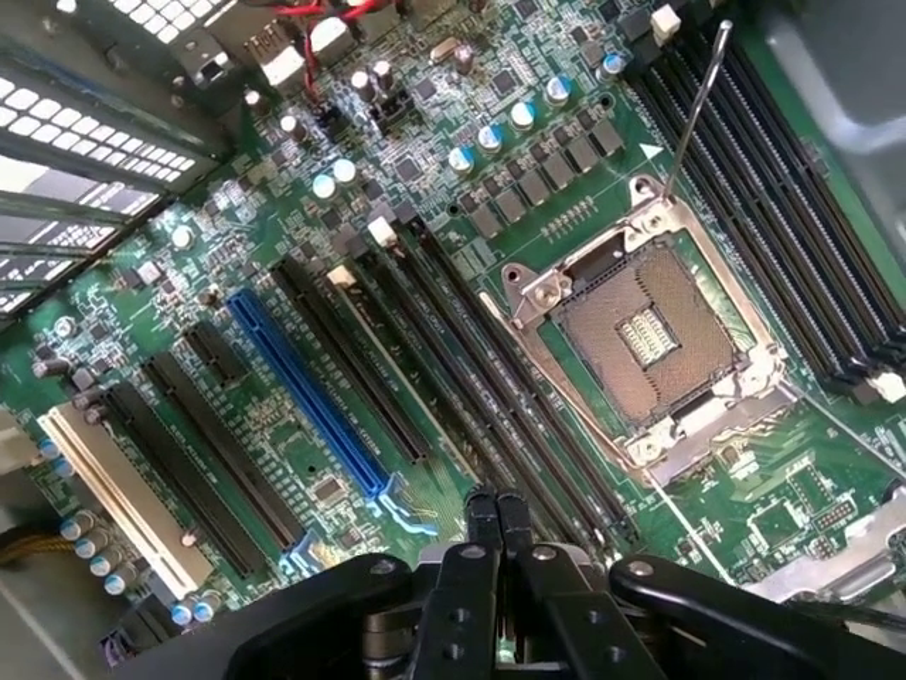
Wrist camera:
- The motherboard @ (423, 183) is the destination. Which way should the open processor socket be pushed: left or right?
- Left
- Is the open processor socket narrow enough to fit between gripper fingers that open to 10cm? Yes or no?
- Yes
- On screen, is the open processor socket positioned down or up compared with the motherboard @ (423, 183)?
- Down
